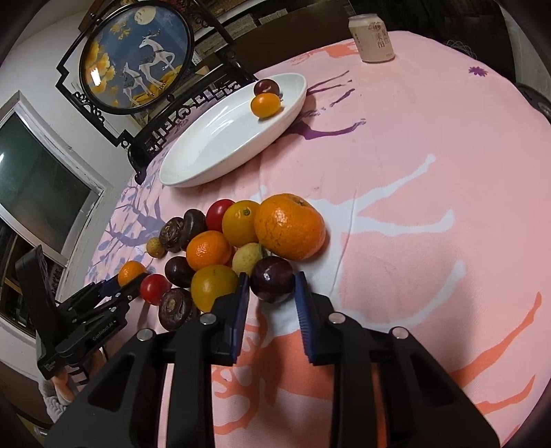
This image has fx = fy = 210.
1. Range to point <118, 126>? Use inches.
41.7 in
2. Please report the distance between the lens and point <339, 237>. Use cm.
13.4 cm
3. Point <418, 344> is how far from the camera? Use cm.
5.5 cm
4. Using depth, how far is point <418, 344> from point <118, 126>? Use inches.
65.8 in
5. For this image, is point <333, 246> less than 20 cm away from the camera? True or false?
true
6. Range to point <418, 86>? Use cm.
16.8 cm
